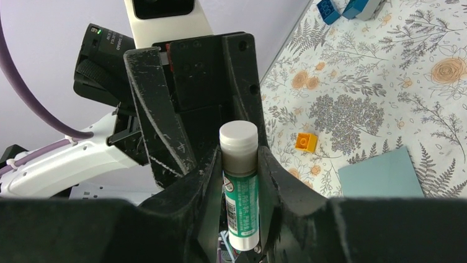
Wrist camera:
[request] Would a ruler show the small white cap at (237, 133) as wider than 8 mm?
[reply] yep
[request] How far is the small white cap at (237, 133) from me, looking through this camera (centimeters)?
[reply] 13.6
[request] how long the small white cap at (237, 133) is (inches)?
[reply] 1.1
